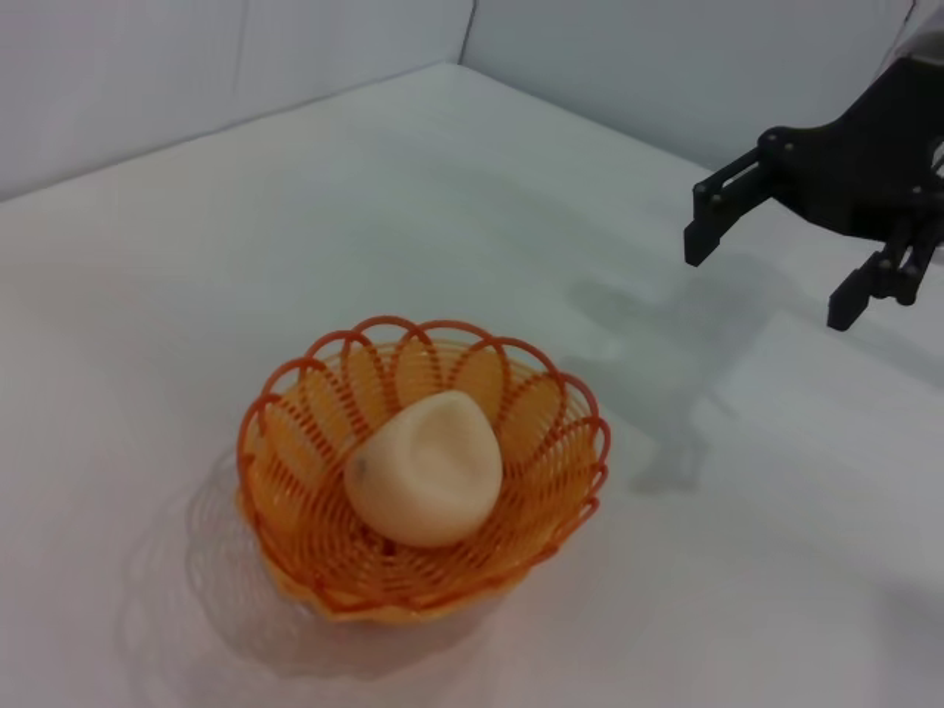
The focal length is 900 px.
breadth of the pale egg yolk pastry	6.3 centimeters
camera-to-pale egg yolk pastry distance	33.5 centimeters
